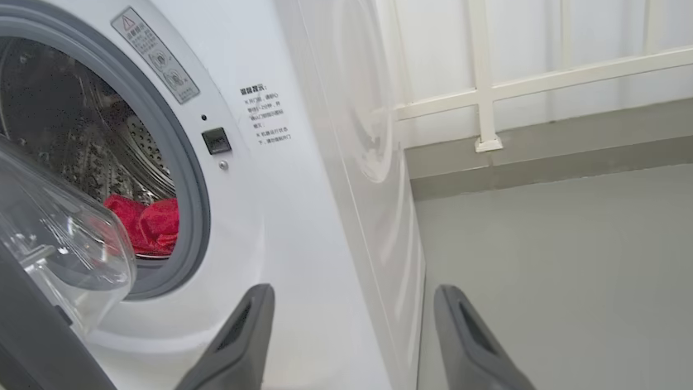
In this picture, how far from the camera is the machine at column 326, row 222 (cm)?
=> Looks like 36.8 cm.
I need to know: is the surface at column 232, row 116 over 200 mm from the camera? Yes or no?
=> yes
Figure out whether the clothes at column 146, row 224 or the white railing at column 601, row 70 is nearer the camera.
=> the clothes
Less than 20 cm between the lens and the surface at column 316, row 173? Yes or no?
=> no
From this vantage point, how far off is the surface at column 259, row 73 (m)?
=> Its depth is about 0.316 m.
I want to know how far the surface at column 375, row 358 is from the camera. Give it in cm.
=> Maybe 44.1 cm.
